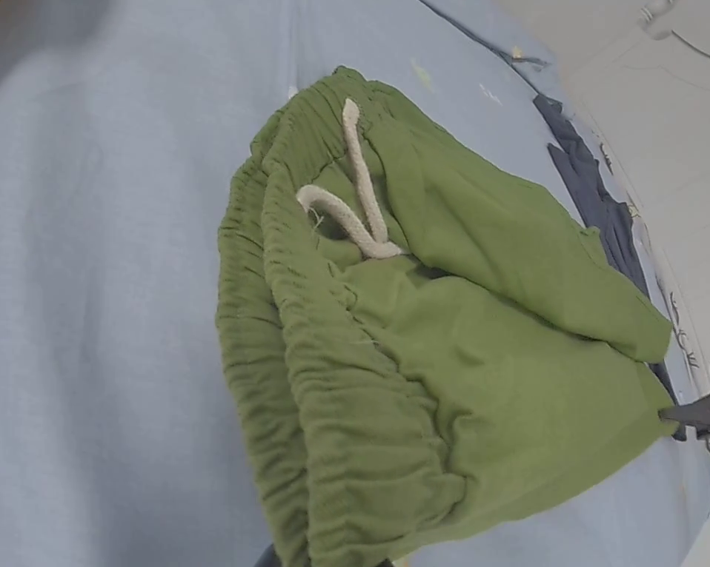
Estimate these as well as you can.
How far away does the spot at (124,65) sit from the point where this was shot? 169 mm
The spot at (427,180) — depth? 201 mm
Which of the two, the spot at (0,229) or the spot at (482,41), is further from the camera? The spot at (482,41)
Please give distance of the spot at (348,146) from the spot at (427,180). 46 mm
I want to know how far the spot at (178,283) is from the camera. 136 mm
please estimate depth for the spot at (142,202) 142 mm
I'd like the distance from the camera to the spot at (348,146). 181 mm
